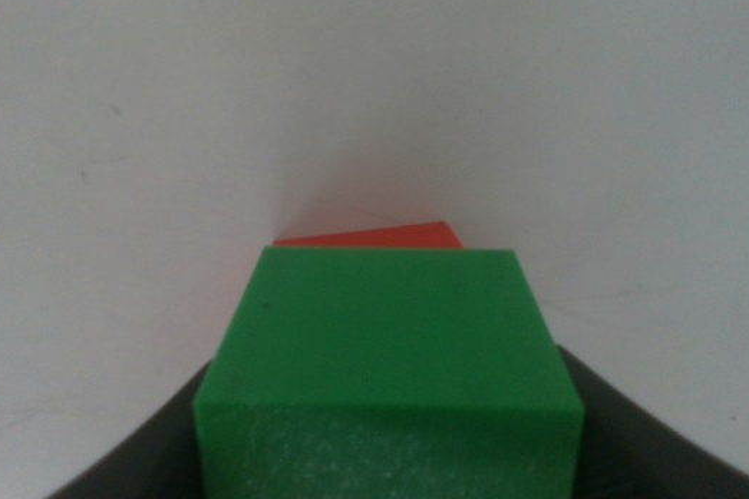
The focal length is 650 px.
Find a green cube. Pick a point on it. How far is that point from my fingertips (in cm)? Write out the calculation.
Where the fingertips would meet: pixel (399, 400), depth ≈ 11.9 cm
Green cube: pixel (389, 392), depth ≈ 9.3 cm
Forward = object depth − fingertip depth = 9.3 − 11.9 = -2.6 cm
Right of the fingertips ≈ -0.2 cm
Down from the fingertips ≈ -0.7 cm
Distance = √(forward² + right² + down²) = √((-2.6)² + (-0.2)² + (-0.7)²) = 2.7 cm
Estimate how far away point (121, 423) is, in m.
0.191
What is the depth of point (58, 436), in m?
0.190
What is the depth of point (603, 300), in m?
0.193
